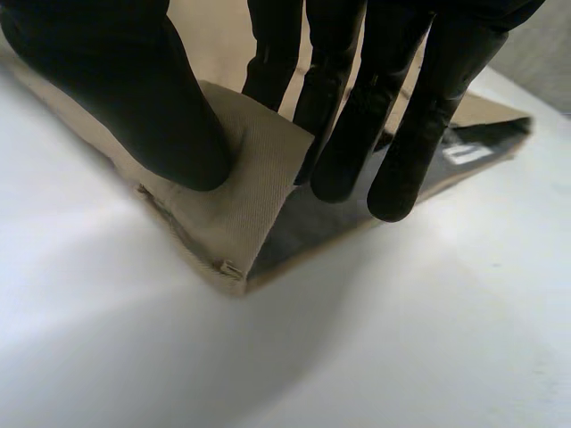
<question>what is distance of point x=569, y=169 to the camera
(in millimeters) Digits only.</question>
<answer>422</answer>
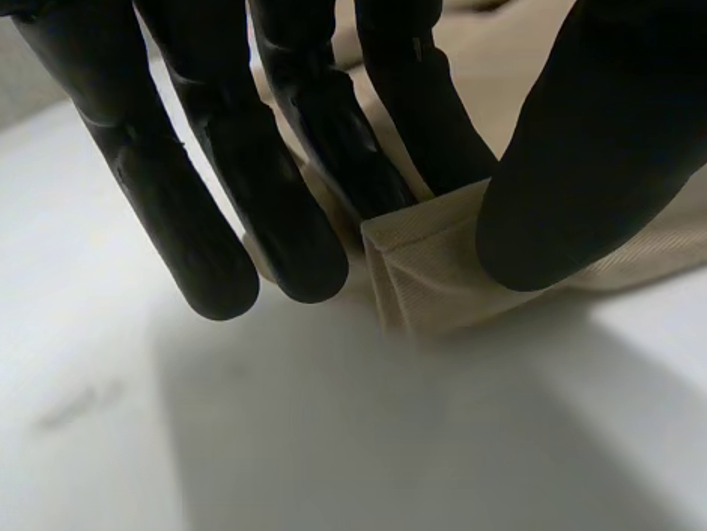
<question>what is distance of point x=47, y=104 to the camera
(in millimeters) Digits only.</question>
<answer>647</answer>
